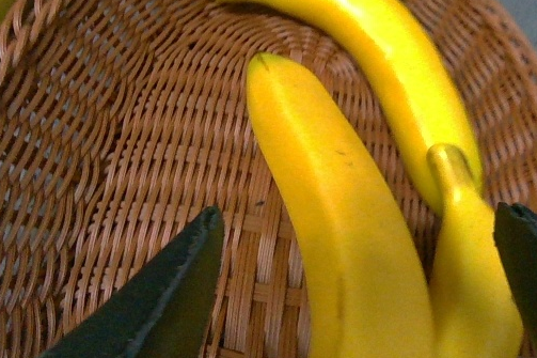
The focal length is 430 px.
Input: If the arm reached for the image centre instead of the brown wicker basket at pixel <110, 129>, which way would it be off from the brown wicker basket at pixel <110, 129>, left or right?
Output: Right.
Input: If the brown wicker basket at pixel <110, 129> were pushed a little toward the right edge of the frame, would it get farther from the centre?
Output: No.
